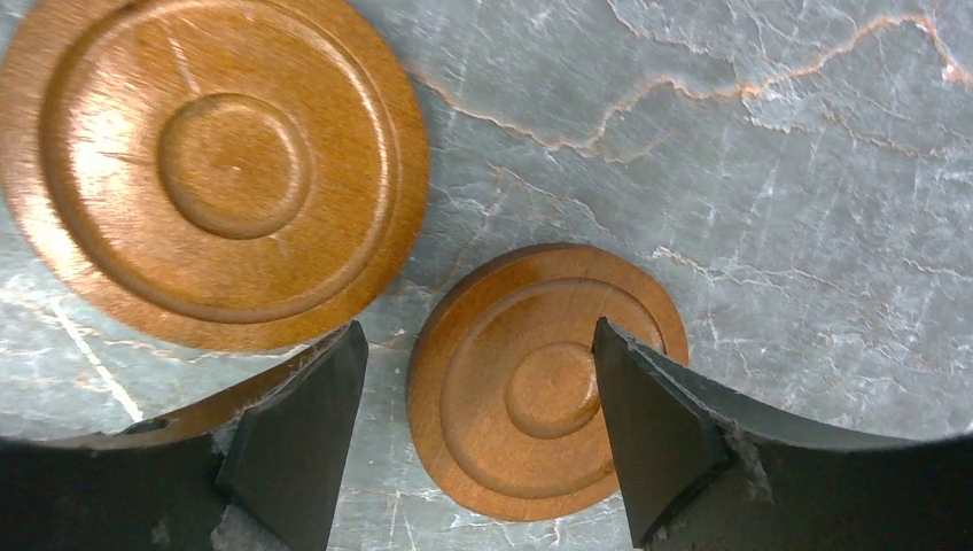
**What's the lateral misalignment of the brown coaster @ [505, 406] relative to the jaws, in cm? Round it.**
1 to the right

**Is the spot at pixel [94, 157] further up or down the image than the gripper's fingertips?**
up

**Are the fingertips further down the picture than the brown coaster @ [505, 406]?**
no

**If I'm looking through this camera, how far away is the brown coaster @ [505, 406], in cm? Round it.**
18

